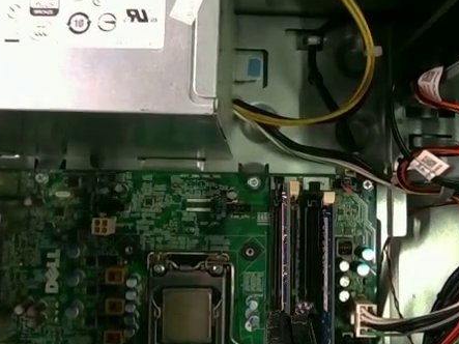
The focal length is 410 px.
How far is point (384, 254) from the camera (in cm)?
27.1
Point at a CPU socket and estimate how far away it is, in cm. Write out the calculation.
Position in the image: (190, 290)
Opposite edges: (149, 308), (230, 308)
Apparent size = 230 - 149 = 81 px
Real size ≈ 4.9 cm
Distance from the camera = focal length * real size / apparent size = 410 * 4.9 / 81 = 24.8 cm
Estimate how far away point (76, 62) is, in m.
0.12
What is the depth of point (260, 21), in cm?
28.0
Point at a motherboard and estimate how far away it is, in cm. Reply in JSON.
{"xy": [125, 275], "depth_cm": 25.1}
